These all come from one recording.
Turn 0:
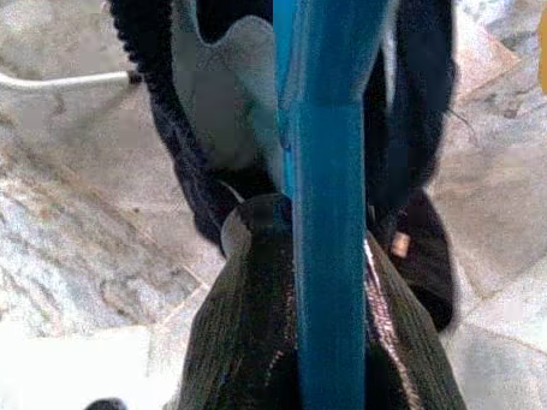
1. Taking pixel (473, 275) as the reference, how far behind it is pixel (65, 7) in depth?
31.3 cm
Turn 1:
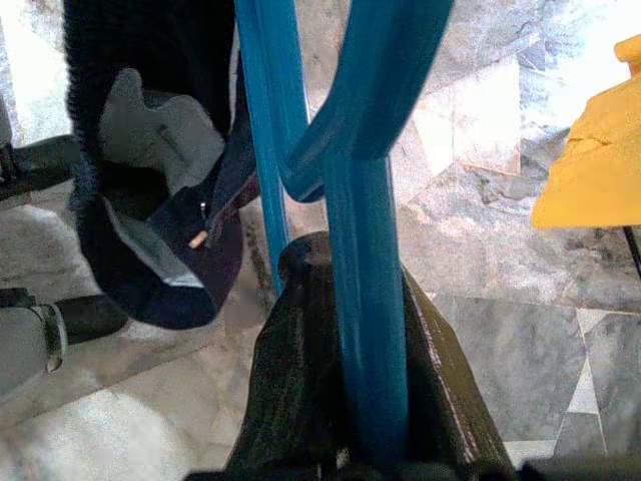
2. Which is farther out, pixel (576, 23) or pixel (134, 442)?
Pixel (576, 23)
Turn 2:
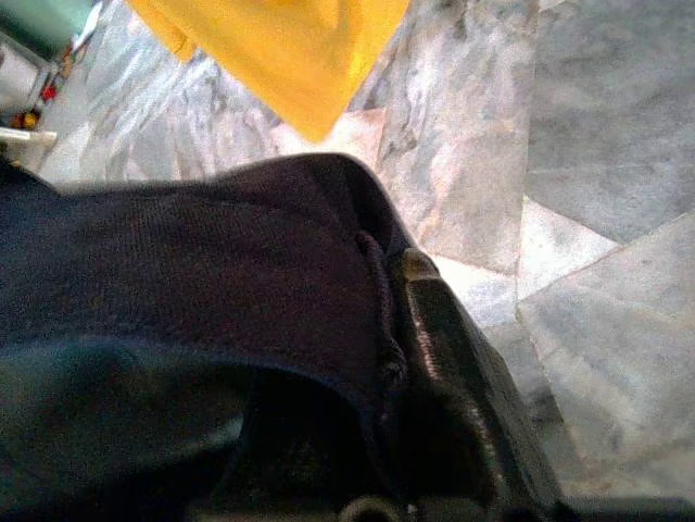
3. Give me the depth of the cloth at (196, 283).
5.6 cm
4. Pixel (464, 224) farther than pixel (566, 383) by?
15.1 cm
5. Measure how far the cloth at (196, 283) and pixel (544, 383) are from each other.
69.5 cm
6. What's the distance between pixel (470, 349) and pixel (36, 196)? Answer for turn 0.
72.8 cm
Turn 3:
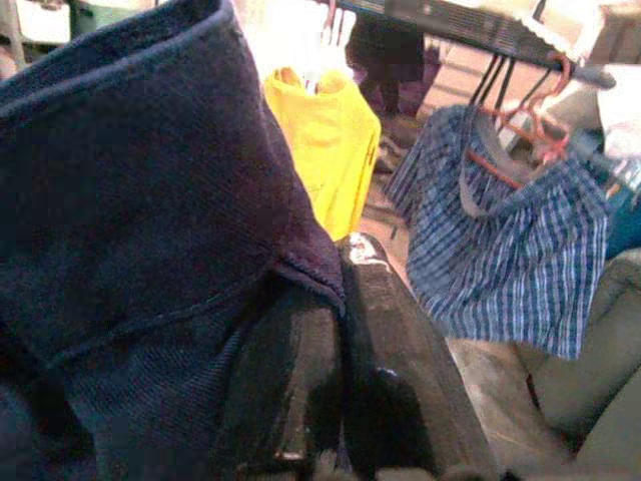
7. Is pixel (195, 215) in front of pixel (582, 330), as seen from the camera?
Yes
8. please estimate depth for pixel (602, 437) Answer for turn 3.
84.0 cm
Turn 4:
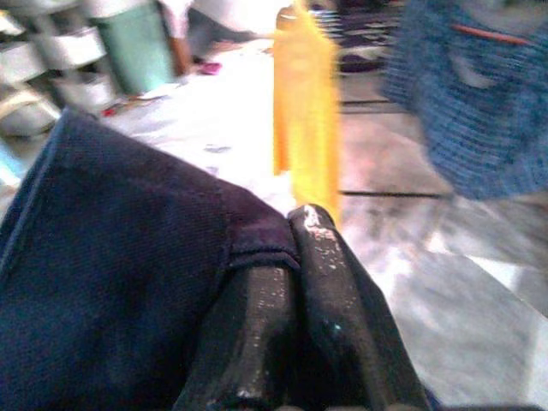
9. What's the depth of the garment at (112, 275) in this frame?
6.3 cm
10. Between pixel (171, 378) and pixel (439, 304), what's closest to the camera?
Pixel (171, 378)
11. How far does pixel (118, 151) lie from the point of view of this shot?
6.5 cm
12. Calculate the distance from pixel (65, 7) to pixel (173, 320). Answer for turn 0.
73.1 cm
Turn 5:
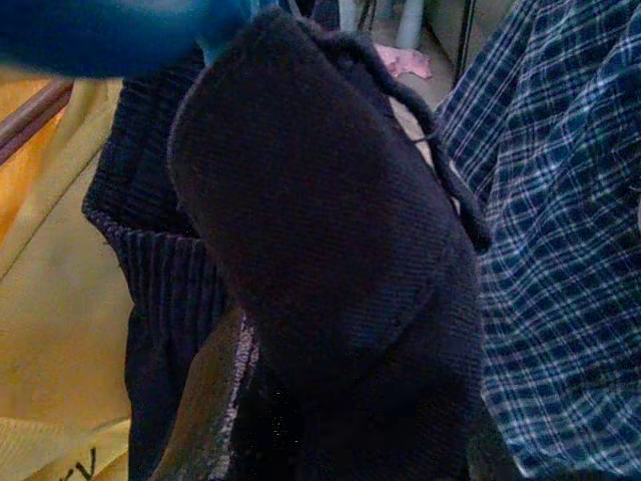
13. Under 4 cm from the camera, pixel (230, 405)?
No
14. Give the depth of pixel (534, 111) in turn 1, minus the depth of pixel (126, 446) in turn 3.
91.3 cm
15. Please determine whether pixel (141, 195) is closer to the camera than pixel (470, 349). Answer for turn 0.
No
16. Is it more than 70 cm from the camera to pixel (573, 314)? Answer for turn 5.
No
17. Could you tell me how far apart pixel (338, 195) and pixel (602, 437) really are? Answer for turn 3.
76.4 cm
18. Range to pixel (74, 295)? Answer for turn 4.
6.2 cm
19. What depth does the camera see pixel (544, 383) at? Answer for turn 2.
65.0 cm
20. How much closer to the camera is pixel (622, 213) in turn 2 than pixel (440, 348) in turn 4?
13.9 cm
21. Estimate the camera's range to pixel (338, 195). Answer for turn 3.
63.6 cm
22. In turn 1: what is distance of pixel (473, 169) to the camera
89.5 cm
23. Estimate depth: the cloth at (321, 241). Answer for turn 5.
5.4 cm
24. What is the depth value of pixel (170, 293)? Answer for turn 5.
10.4 cm
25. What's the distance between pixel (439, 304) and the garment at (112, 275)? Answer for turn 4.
97.5 cm
